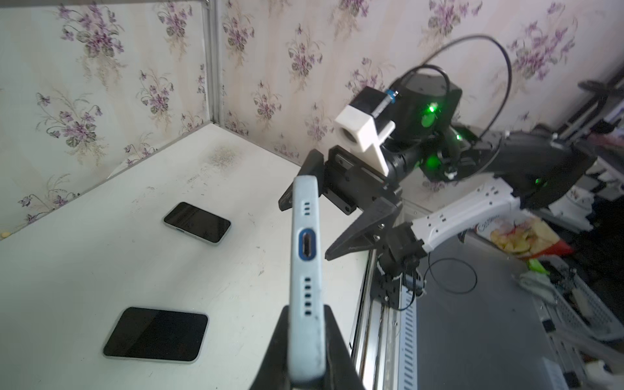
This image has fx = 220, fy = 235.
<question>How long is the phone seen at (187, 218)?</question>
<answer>About 14.8 centimetres, I think.</answer>
